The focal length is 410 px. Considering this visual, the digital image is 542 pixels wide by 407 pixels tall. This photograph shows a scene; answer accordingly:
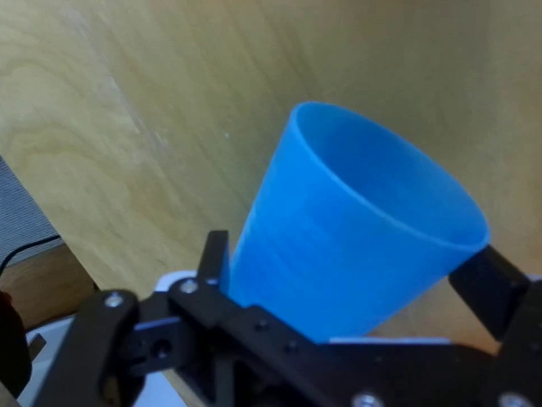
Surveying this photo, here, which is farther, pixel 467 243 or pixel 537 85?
pixel 537 85

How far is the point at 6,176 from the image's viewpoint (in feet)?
3.590

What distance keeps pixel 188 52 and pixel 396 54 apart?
8.3 centimetres

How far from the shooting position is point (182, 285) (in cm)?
11.5

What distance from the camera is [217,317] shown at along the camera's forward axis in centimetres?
9.7

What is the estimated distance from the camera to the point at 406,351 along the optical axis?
0.308 ft

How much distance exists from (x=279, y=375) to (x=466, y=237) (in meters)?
0.094

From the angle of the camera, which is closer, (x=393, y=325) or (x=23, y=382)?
(x=393, y=325)

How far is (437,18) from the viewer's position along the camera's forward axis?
158mm

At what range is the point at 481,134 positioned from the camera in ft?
0.576

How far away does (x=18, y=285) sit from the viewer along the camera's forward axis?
126.7 centimetres

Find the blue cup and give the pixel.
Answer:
[337, 260]

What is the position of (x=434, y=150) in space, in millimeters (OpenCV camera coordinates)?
(70, -23, 179)

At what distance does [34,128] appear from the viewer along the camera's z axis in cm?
18.4

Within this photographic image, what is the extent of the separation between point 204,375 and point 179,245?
0.340 feet

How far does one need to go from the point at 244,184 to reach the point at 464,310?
0.424ft

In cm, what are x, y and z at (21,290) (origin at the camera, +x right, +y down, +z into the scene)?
(-77.7, 27.2, 127.2)

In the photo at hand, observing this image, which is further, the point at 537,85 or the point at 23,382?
the point at 23,382
